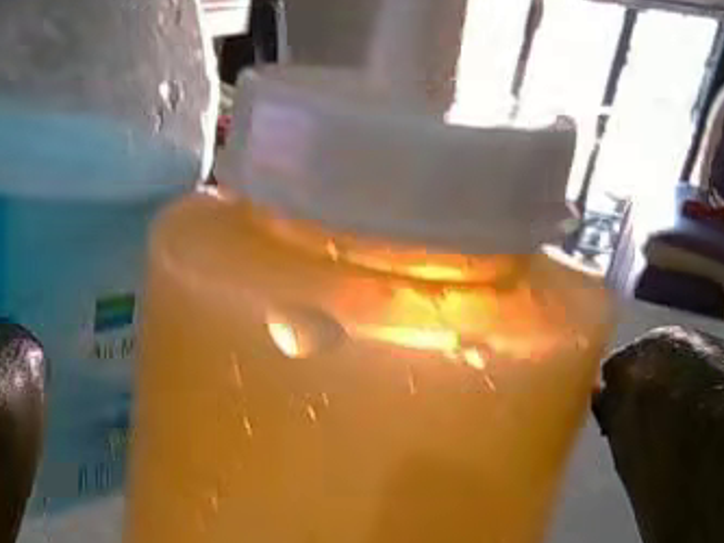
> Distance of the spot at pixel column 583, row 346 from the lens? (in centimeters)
Somewhere near 9 centimeters.
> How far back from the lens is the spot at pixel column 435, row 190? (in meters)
Roughly 0.08 meters from the viewpoint.
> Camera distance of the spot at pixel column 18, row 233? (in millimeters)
Roughly 115 millimeters.
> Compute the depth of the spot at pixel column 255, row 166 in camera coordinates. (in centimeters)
9 centimeters or so.
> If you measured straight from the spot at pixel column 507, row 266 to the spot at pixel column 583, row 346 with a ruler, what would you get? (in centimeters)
That's roughly 1 centimeter.
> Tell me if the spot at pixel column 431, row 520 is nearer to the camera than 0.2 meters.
Yes.
